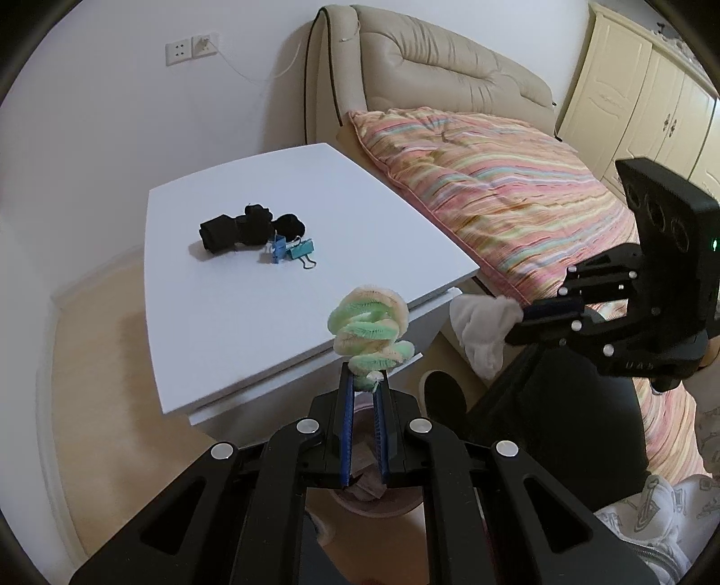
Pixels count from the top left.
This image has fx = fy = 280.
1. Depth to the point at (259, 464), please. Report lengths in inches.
About 2.6in
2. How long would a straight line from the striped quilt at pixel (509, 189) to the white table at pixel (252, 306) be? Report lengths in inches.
About 24.5in
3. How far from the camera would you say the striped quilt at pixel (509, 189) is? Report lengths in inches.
About 22.0in
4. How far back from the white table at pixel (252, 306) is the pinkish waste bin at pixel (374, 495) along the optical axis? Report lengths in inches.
About 10.6in
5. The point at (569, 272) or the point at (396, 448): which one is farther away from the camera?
The point at (569, 272)
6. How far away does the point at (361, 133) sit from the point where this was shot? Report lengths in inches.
About 25.4in
